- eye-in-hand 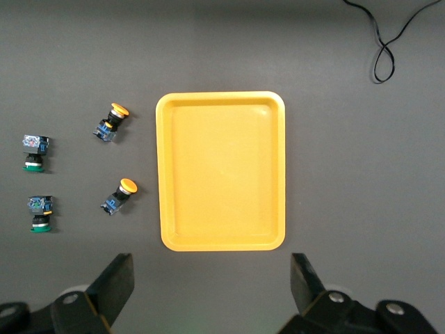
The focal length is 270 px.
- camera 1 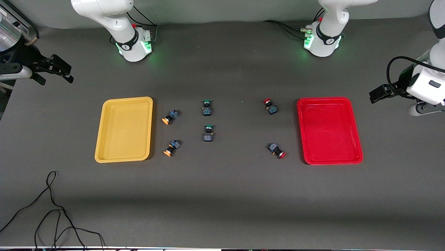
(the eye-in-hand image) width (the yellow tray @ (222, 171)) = 26.8 centimeters
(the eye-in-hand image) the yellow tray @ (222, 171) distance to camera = 59.0 centimeters
